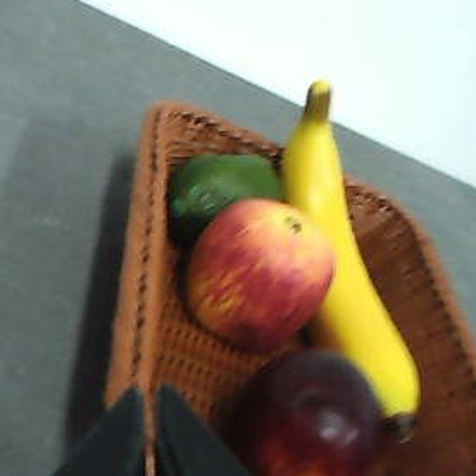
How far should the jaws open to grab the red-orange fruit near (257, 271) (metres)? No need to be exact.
Somewhere near 0.07 m.
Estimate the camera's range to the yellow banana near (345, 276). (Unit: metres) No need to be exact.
Around 0.42 m.
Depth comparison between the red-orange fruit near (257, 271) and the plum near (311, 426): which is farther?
My answer is the red-orange fruit.
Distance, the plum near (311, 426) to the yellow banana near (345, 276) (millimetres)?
Around 139 mm.
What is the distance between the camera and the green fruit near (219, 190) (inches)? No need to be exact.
About 17 in.
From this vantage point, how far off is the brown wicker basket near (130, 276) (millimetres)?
The camera is 318 mm from the brown wicker basket near (130, 276).
